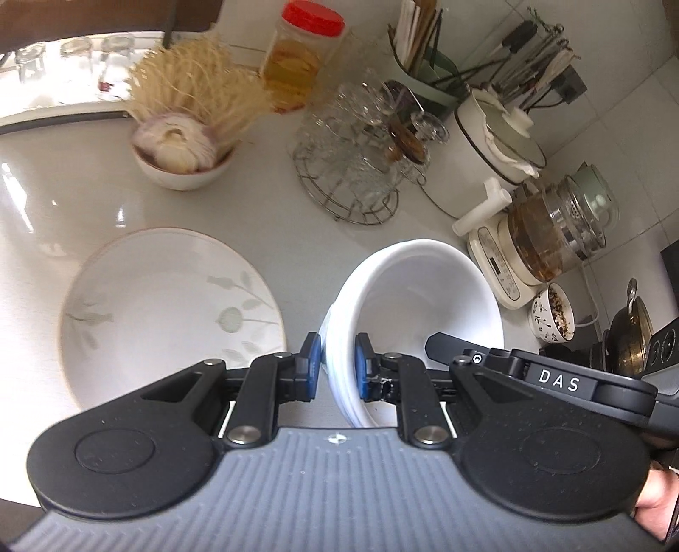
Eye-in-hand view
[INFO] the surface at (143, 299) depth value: 241 mm
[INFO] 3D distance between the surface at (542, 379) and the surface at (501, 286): 391 mm
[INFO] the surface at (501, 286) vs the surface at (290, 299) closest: The surface at (290, 299)
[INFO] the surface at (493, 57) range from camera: 478 mm
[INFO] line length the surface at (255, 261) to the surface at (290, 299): 55 mm
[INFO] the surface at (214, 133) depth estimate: 270 mm
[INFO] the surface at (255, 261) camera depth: 333 mm
